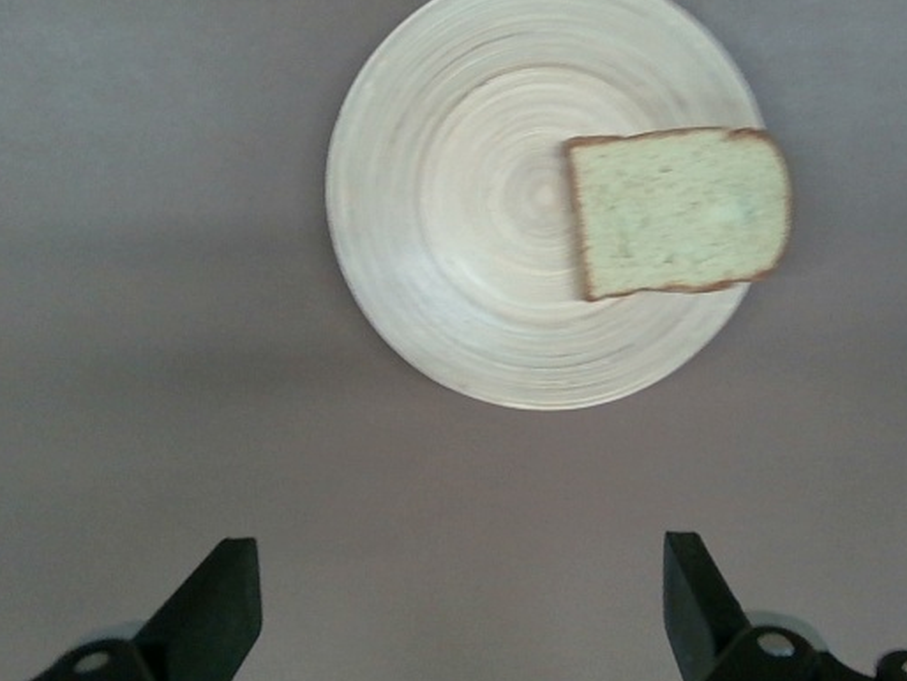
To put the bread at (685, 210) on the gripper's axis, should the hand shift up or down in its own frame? up
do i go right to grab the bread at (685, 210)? yes
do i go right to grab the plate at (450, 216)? no
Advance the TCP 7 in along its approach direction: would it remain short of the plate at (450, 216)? yes
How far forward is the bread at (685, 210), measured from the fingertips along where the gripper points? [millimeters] 308 mm
